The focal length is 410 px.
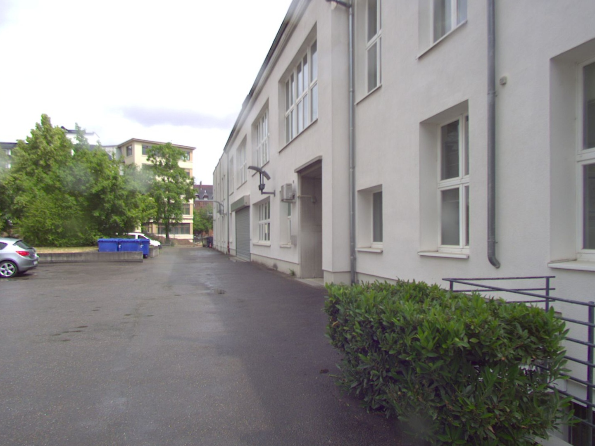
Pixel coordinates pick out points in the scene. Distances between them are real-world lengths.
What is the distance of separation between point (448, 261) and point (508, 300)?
1354 mm

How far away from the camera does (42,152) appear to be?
40709mm

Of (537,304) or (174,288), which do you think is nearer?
(537,304)

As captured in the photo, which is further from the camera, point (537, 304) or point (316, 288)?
point (316, 288)

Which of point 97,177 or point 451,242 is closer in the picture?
point 451,242

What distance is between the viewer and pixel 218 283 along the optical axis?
42.8 ft

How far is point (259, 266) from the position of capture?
19815 mm

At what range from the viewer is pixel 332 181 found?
418 inches

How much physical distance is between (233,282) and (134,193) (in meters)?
20.1

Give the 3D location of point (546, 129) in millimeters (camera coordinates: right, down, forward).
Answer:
(3022, -1111, 5248)

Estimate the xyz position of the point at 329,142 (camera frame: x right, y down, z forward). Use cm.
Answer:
(83, -204, 1083)

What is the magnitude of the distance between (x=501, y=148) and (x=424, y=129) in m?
2.14

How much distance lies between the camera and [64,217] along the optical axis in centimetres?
2719

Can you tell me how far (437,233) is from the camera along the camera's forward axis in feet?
25.8

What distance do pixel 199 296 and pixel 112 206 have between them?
73.4ft

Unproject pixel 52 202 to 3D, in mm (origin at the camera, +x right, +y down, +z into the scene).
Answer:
(-17056, -1364, 27724)

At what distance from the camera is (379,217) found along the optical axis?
10.7 meters

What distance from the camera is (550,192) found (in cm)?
519

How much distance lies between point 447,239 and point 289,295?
13.1 feet

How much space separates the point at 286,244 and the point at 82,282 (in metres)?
7.63

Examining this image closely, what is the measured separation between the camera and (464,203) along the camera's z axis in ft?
23.7

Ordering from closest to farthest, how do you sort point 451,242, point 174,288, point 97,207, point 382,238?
point 451,242 → point 382,238 → point 174,288 → point 97,207

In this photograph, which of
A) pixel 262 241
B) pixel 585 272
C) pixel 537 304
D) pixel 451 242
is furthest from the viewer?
pixel 262 241
